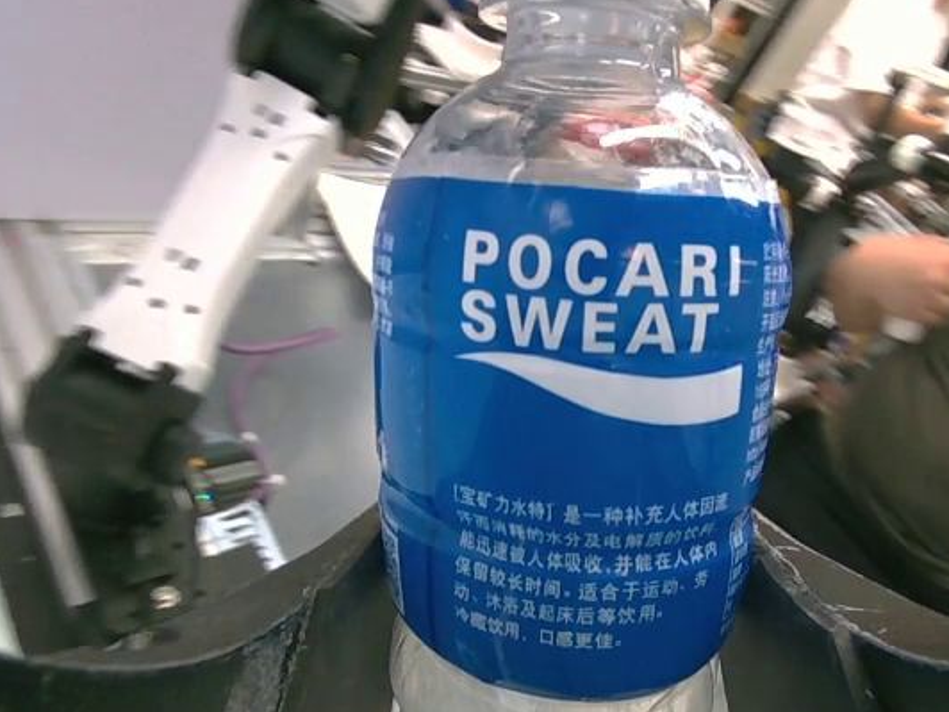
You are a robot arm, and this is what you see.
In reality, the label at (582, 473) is 0.05 metres wide.
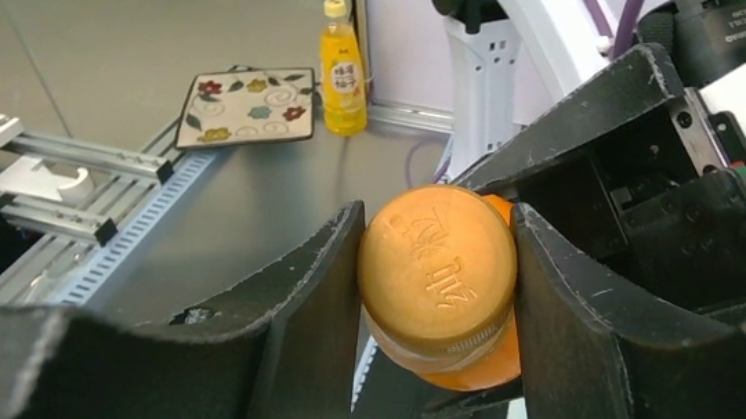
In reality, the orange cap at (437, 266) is 0.04 metres wide.
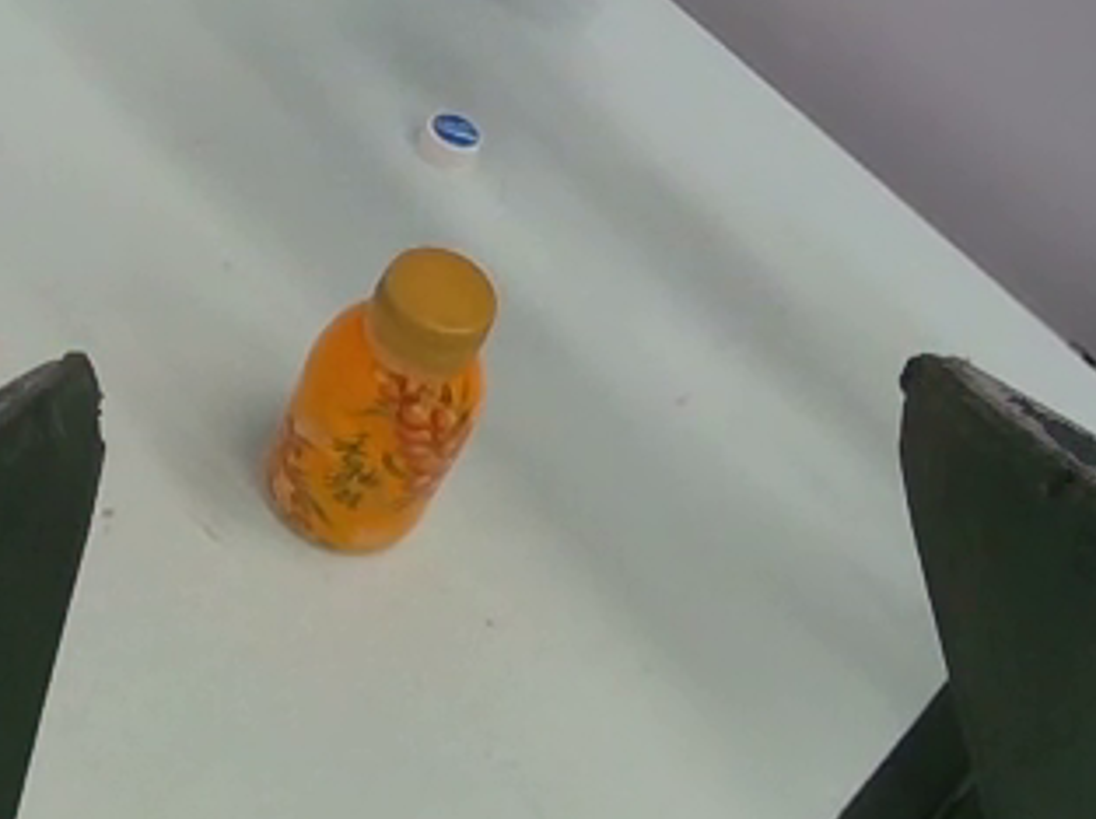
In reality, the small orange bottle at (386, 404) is 0.06 metres wide.
